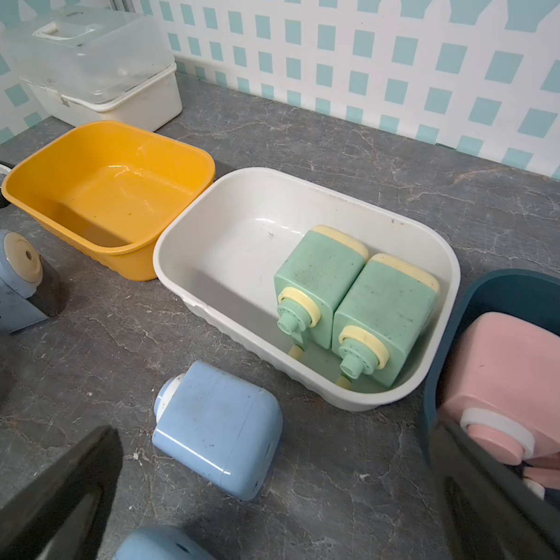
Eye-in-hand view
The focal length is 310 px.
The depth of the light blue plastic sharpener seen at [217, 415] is 0.19m.
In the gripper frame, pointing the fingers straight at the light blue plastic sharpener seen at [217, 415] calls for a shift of 0.03m to the left and 0.07m down.
